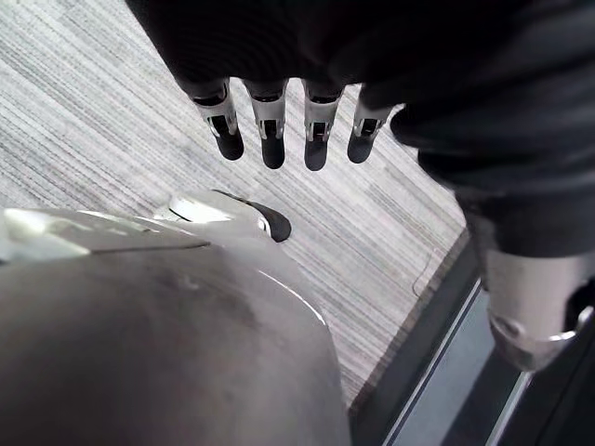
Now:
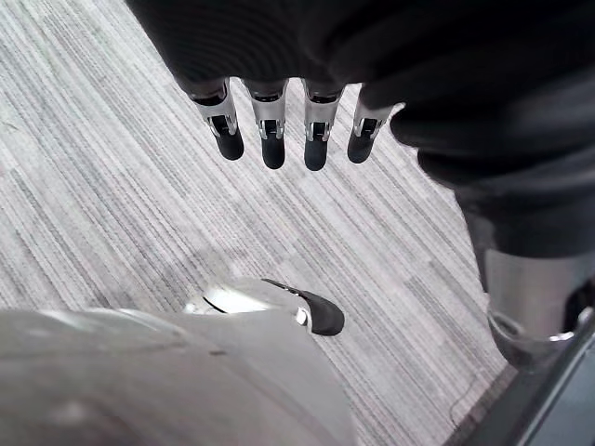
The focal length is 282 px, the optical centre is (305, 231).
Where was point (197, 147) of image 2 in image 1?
[121, 90]
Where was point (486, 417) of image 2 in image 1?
[442, 285]
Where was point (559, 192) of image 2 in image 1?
on the gripper
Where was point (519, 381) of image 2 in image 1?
[466, 253]
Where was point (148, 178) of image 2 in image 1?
[79, 138]
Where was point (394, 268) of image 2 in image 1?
[353, 180]
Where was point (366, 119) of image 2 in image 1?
on the gripper
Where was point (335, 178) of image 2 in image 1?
hidden
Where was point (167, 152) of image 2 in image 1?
[90, 103]
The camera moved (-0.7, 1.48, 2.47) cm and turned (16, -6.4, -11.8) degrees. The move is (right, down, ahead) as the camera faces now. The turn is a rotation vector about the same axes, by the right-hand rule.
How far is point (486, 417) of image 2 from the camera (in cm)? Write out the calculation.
Same point in image 1: (442, 285)
Lens distortion: small
With the camera's turn undone = (442, 285) rotated by (-16, 6.4, 11.8) degrees = (477, 418)
Shift in x = 477 - 486 = -9 px, too small to triangulate
Depth: about 54.1 cm
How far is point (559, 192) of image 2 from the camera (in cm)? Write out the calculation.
Same point in image 1: it moves with the camera, so can't triangulate
Depth: about 5.8 cm
